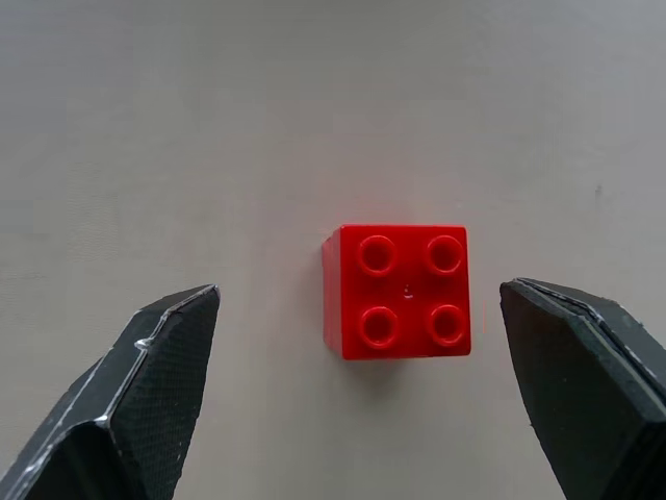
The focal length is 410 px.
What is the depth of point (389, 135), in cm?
13.8
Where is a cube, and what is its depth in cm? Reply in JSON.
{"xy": [398, 290], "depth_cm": 10.4}
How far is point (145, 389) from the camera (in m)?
0.064
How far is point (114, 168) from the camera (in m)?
0.126
